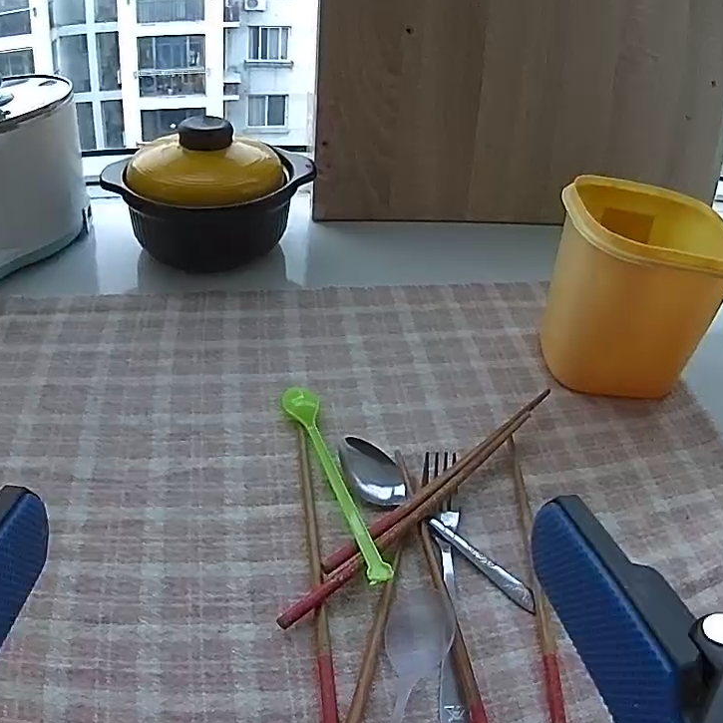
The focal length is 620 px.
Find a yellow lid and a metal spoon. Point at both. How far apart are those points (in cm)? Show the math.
Yellow lid: at (200, 166), depth ≈ 51.9 cm
Metal spoon: at (372, 472), depth ≈ 36.9 cm
Difference across the image ≈ 26.2 cm
Depth difference = 51.9 - 36.9 = 15.0 cm
Total distance = √(difference across the image² + depth difference²) = √(26.2² + 15.0²) = 30.2 cm
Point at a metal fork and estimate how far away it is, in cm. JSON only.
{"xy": [450, 697], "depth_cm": 26.6}
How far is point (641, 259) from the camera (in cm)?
35.2
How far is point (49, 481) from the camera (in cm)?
36.5
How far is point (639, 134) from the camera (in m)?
0.619
